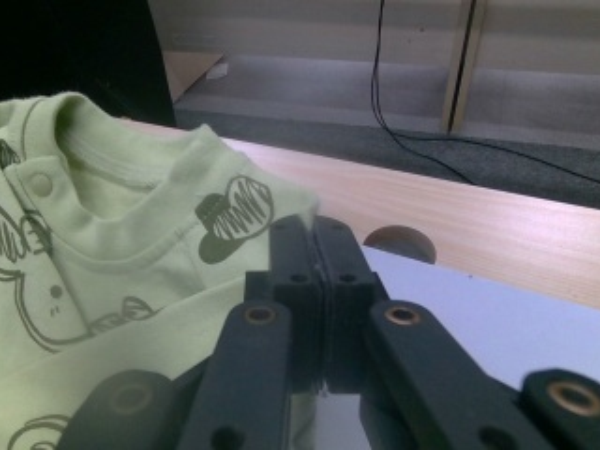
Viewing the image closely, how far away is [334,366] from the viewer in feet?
0.259

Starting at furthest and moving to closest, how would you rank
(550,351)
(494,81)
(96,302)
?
(494,81), (550,351), (96,302)

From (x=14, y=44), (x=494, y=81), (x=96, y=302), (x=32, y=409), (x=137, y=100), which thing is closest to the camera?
(x=32, y=409)

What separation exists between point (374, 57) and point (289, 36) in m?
0.283

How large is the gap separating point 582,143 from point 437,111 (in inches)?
17.58

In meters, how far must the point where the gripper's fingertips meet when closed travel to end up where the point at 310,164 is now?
0.261

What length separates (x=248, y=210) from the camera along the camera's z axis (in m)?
0.133

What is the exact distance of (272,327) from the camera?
0.218ft

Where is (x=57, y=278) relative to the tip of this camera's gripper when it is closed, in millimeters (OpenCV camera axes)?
(-95, 15, 39)

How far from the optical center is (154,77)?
4.028ft

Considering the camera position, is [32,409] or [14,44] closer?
[32,409]

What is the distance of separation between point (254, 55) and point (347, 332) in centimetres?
148.3

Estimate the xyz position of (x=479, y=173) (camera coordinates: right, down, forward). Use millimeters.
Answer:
(544, -158, 1287)

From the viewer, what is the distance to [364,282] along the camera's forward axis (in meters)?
0.080

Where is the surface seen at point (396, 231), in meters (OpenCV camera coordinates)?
(0.070, 0.005, 0.304)

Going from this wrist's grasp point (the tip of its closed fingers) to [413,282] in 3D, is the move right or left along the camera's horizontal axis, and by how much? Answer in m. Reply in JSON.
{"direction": "right", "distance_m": 0.066}

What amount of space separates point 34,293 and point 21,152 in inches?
2.38

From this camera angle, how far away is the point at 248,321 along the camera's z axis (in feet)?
0.222

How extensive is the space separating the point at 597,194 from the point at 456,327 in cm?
121.9

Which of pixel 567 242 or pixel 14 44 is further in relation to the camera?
pixel 14 44

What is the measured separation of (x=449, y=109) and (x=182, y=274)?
1.369 metres

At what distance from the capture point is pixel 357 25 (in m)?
1.215

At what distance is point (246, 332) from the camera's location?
0.065m

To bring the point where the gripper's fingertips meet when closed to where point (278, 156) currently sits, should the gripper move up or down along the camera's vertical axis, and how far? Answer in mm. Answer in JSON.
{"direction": "up", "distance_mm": 70}

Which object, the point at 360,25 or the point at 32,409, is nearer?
the point at 32,409

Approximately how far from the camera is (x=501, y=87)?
150.8 cm

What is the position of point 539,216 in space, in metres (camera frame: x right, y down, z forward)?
(0.168, -0.006, 0.300)
